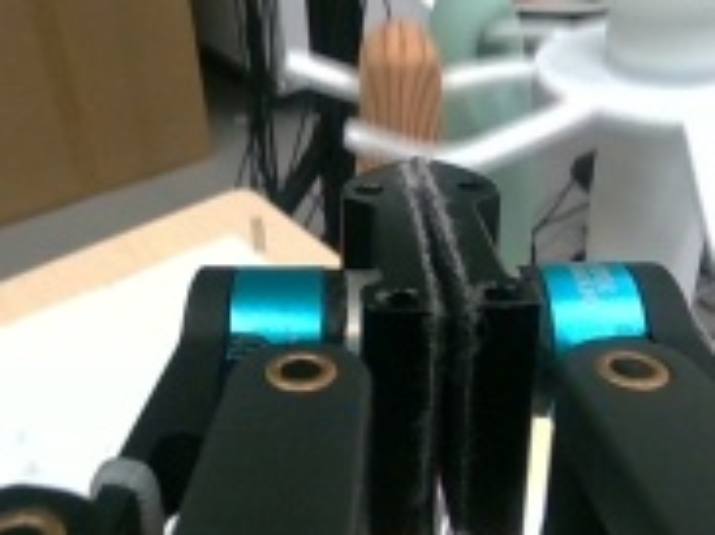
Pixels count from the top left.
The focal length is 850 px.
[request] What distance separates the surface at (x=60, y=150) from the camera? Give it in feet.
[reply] 6.8
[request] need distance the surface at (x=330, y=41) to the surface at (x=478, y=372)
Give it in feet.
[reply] 5.1
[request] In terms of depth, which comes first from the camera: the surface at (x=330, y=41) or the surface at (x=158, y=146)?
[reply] surface at (x=330, y=41)
